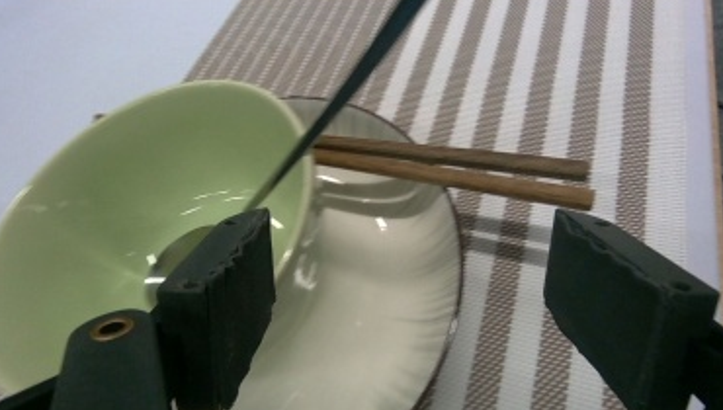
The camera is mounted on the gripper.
What distance separates the green bowl seen at (126, 221) from the camera? Answer in a sentence.
Looking through the camera, the green bowl seen at (126, 221) is about 7.5 inches away.
Does the spot at (215, 30) sit beyond the 5.8 inches mark from the camera? (yes/no)
yes
Is it the spot at (212, 190) or the spot at (231, 291) that's closer to the camera? Answer in a sentence.
The spot at (212, 190) and the spot at (231, 291) differ in depth, and the closer of them is the spot at (231, 291).
